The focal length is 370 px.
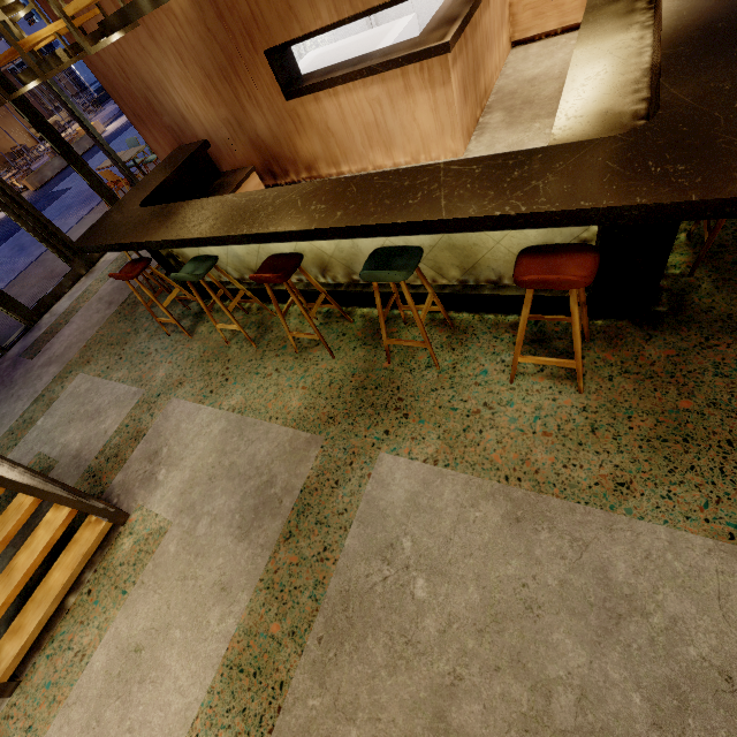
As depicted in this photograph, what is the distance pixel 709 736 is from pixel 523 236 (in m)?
2.61

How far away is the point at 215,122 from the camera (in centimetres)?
565

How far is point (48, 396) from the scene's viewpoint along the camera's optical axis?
4.81m

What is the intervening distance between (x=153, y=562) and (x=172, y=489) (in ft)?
1.86

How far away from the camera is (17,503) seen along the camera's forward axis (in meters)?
3.02

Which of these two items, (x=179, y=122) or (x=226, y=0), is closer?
(x=226, y=0)

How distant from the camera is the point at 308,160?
5598 millimetres

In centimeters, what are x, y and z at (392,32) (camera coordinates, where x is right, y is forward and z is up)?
(37, 583, 531)

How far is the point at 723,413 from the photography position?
210 cm

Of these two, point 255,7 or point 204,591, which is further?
point 255,7

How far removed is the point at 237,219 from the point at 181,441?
209 cm

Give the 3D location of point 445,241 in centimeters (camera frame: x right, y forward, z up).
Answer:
(58, 279, 96)

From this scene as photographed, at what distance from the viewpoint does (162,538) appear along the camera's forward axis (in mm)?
2932

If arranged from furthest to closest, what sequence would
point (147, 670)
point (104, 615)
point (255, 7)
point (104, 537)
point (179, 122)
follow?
point (179, 122) → point (255, 7) → point (104, 537) → point (104, 615) → point (147, 670)

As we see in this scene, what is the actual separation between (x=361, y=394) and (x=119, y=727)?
8.50 feet

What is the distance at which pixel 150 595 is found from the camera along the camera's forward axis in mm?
2684

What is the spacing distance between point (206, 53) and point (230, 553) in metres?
5.98

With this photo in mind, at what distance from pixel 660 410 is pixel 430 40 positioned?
4.29 m

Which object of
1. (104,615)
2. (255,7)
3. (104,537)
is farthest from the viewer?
(255,7)

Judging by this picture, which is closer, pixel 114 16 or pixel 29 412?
pixel 114 16

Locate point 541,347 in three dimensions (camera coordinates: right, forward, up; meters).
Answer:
(1.29, 2.75, 0.16)

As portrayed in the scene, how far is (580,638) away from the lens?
5.82ft

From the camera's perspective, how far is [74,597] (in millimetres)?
2902
